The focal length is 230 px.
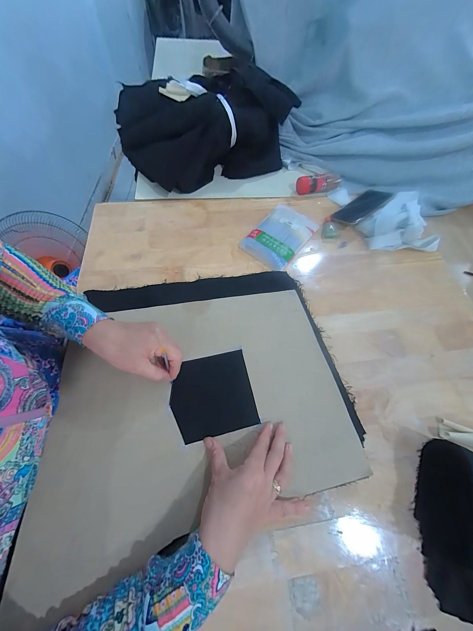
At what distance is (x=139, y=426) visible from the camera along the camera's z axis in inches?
12.72

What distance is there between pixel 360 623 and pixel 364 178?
83.5 centimetres

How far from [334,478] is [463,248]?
2.029 ft

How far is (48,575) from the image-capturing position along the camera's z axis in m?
0.247

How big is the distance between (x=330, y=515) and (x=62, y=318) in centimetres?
43.5

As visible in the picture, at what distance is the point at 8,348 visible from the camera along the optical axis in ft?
0.786

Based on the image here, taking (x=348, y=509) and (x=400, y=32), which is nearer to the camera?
(x=348, y=509)

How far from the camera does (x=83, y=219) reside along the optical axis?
1359 millimetres

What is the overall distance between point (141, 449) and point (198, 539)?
129 mm

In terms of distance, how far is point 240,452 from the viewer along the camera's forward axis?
316 millimetres

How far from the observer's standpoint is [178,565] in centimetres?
22.2

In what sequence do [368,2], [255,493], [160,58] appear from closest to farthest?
[255,493]
[368,2]
[160,58]

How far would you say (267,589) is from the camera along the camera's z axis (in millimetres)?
273

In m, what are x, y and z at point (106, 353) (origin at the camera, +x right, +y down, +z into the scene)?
(-0.163, 0.048, 0.288)

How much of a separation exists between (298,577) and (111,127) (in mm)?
2147

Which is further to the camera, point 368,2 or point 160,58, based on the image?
point 160,58

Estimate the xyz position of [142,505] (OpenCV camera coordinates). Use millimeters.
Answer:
(-116, 234, 282)

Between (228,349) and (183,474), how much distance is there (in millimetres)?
182

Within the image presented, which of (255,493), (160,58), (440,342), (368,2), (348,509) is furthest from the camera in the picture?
(160,58)

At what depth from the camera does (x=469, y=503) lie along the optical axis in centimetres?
27.9

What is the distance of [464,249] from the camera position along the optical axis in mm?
553

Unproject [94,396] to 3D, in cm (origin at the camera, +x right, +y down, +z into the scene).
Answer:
(-20.8, 11.8, 33.6)

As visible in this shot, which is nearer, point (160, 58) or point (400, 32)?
point (400, 32)
